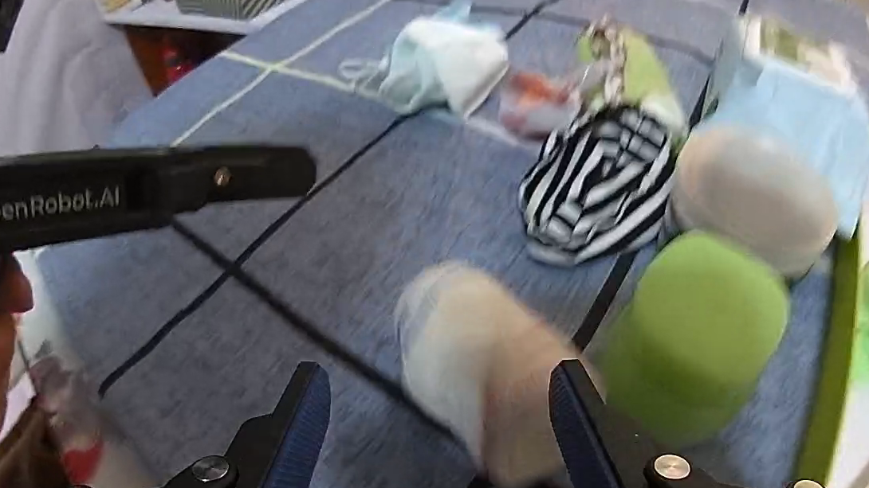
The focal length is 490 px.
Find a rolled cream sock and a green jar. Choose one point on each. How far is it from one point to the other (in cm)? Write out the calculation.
Rolled cream sock: pixel (486, 365), depth ≈ 14.7 cm
Green jar: pixel (701, 333), depth ≈ 12.2 cm
Gap in the image plane ≈ 6.1 cm
Depth gap = 14.7 - 12.2 = 2.5 cm
Distance = √(gap in the image plane² + depth gap²) = √(6.1² + 2.5²) = 6.6 cm
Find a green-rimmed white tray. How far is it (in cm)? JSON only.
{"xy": [845, 341], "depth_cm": 14.0}
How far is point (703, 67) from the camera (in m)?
0.306
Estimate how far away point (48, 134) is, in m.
0.872
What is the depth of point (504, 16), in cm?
39.3
